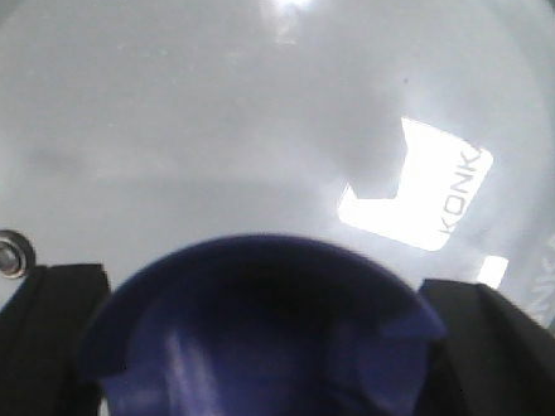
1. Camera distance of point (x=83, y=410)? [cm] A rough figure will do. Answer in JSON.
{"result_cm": 9}
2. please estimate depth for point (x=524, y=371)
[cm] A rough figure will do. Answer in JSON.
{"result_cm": 9}
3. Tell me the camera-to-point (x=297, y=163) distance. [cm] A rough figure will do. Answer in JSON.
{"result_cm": 16}
